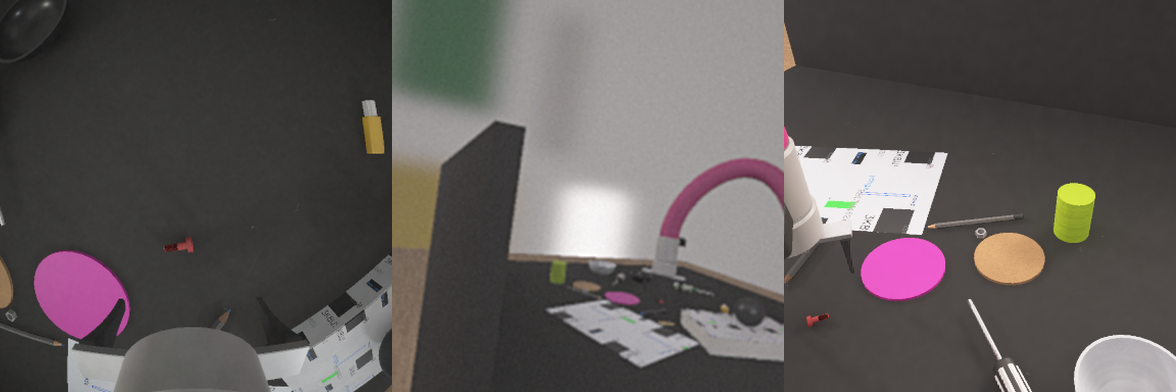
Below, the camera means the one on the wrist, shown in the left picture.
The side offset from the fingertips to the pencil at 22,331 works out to 203 millimeters left.
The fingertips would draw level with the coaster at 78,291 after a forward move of 30 millimeters.
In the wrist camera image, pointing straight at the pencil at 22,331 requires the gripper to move down.
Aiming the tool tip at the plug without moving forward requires 159 millimeters right and 142 millimeters up.
